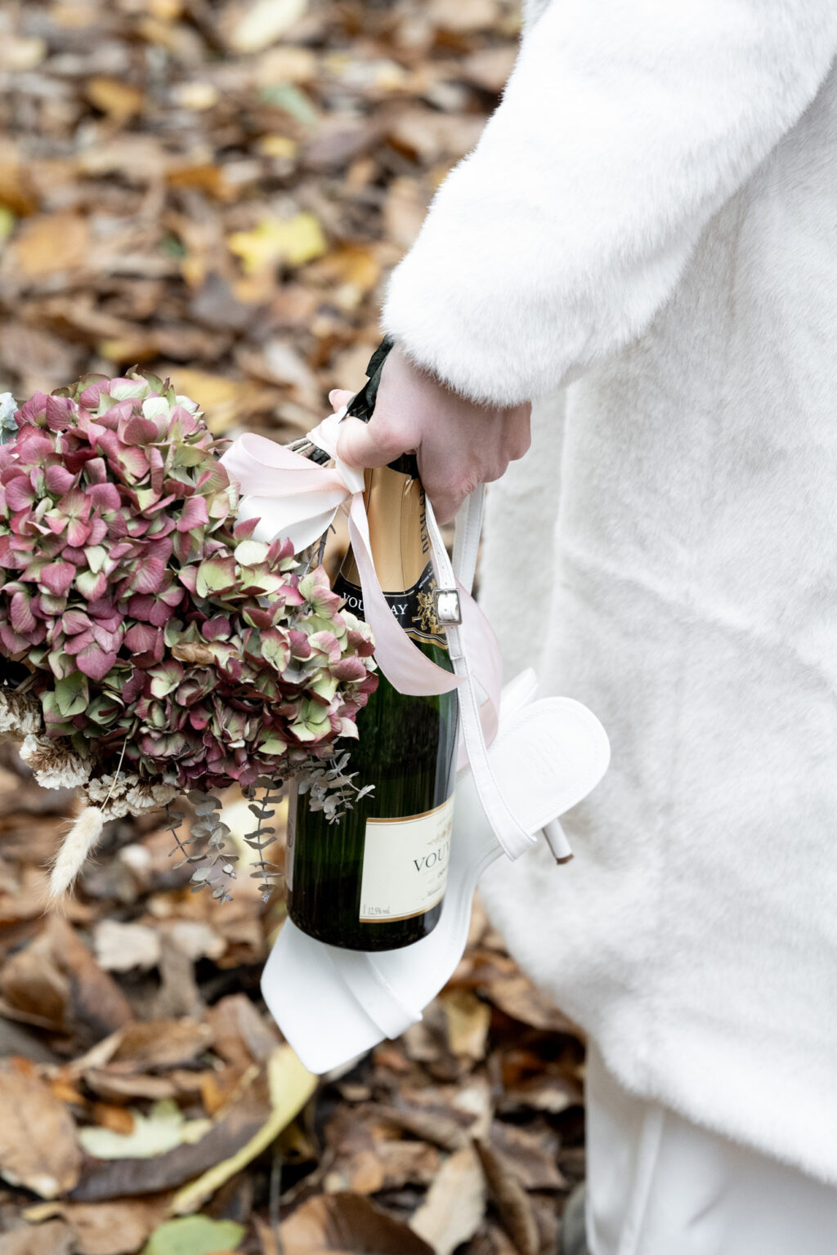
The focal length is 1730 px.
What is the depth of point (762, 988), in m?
0.885
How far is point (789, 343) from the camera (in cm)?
79.5
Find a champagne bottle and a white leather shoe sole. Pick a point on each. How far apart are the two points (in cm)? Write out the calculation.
Champagne bottle: at (391, 753), depth ≈ 86.8 cm
White leather shoe sole: at (415, 973), depth ≈ 86.9 cm
Difference in the image plane ≈ 11.1 cm
Depth difference = 86.9 - 86.8 = 0.1 cm
Distance = √(difference in the image plane² + depth difference²) = √(11.1² + 0.1²) = 11.1 cm
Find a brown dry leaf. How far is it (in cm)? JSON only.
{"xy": [180, 1154], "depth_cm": 111.3}
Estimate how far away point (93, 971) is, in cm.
122.2
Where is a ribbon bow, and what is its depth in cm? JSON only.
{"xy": [309, 516], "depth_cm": 77.8}
